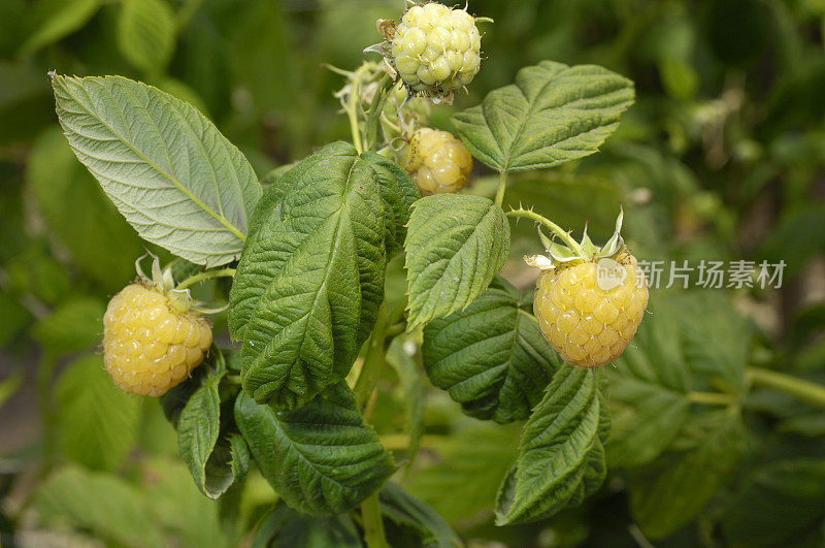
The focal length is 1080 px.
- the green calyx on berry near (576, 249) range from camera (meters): 0.196
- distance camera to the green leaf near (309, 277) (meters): 0.184
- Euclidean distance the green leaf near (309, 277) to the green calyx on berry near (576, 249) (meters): 0.049
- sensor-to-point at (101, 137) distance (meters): 0.203
